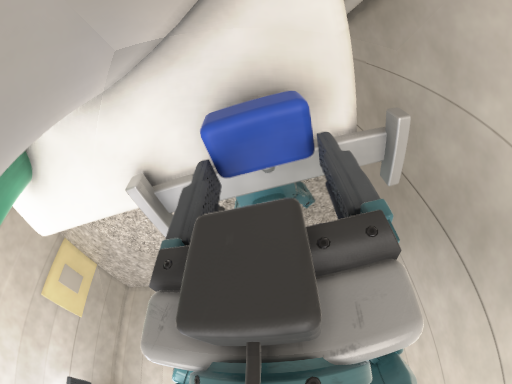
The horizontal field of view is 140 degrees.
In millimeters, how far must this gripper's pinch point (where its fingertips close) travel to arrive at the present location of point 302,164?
63

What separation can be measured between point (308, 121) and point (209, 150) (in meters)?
0.07

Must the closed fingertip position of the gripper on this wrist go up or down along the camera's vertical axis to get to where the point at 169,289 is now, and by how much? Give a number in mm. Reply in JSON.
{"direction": "down", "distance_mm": 61}

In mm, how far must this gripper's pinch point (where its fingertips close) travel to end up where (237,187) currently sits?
72

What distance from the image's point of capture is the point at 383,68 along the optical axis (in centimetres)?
47.3

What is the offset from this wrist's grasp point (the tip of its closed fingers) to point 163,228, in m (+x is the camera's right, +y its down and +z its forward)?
(-0.118, 0.067, 0.074)

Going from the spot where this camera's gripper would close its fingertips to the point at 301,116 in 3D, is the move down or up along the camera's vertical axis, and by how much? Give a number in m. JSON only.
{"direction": "up", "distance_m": 0.027}

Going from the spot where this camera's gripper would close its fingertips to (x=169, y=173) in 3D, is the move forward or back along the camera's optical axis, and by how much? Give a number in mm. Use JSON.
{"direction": "forward", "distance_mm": 61}

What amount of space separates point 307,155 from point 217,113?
7.4 cm

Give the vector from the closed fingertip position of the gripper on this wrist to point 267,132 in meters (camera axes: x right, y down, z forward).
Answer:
(0.001, -0.017, -0.018)

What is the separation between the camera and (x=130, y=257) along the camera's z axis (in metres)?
1.77

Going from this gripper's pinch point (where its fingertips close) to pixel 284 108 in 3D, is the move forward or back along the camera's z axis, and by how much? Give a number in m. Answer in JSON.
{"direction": "back", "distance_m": 0.028}

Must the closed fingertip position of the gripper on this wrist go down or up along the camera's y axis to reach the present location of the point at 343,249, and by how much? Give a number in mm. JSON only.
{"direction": "down", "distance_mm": 42}

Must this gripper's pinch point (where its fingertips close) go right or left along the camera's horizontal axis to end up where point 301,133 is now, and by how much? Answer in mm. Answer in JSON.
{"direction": "right", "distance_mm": 24}

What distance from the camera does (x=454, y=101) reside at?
0.851ft

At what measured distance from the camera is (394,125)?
16.5 cm

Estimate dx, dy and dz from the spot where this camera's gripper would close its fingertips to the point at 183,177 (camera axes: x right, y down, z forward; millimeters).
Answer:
(-86, 8, 61)

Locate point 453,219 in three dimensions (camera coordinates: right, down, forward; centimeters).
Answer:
(47.9, 6.7, 34.3)

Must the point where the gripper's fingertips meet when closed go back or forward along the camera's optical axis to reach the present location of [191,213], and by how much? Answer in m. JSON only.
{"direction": "back", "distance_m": 0.044}

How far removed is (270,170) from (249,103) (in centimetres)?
5.8
